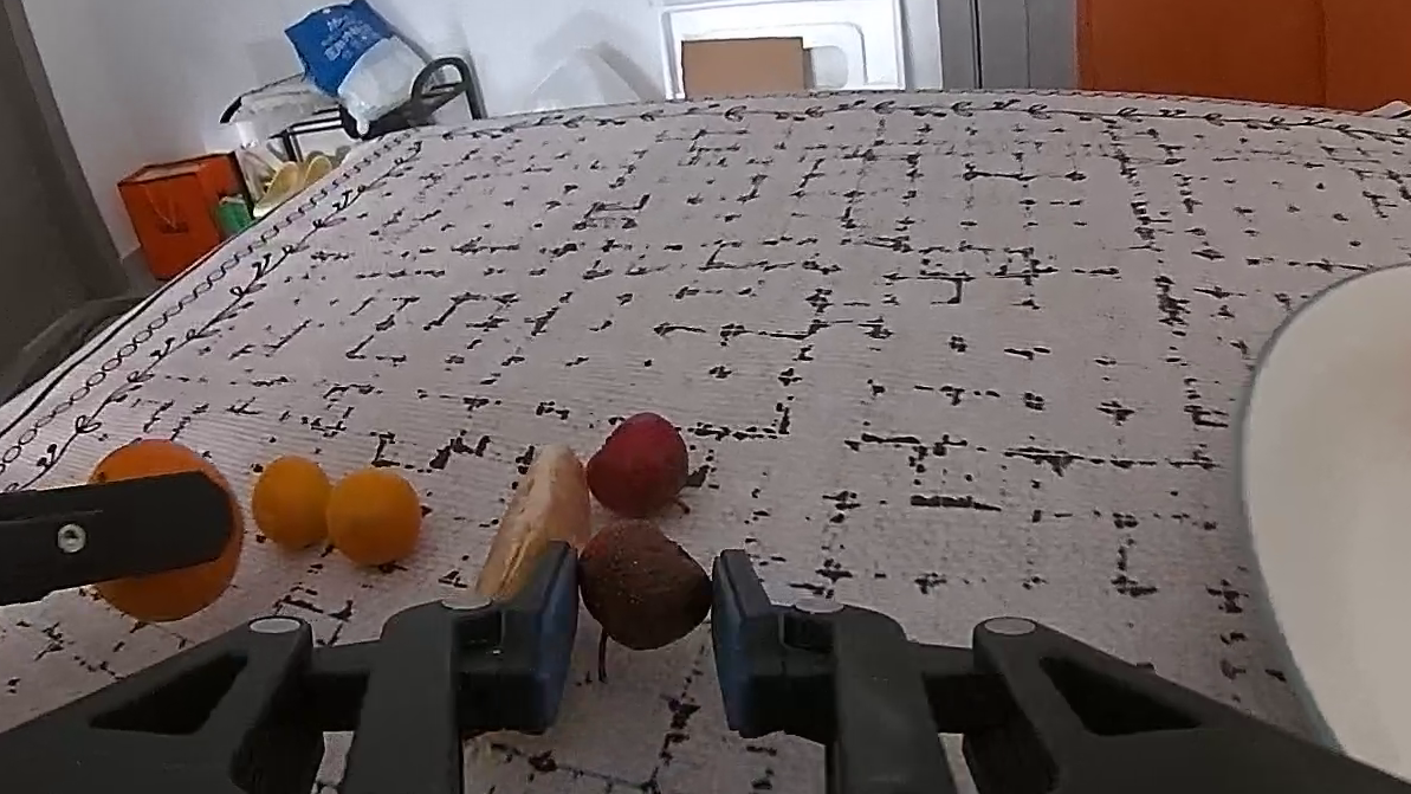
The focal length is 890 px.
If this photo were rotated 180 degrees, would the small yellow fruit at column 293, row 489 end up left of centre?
No.
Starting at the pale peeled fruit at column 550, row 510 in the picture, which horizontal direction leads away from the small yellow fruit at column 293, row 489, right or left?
Right.
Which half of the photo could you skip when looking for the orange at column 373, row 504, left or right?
Right.
